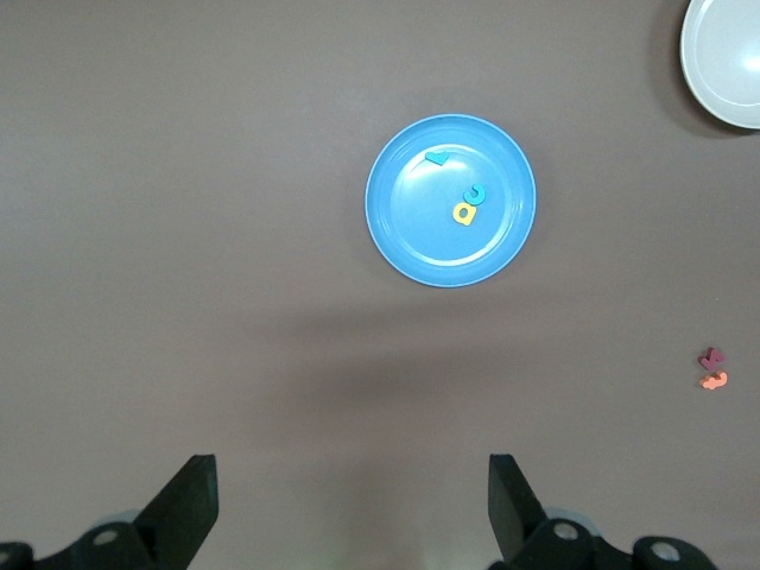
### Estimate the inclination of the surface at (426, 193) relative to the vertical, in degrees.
89

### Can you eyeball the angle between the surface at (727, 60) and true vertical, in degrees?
89

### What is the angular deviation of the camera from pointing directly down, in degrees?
10

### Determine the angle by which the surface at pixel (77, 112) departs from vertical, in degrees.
90

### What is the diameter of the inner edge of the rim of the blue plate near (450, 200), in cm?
19

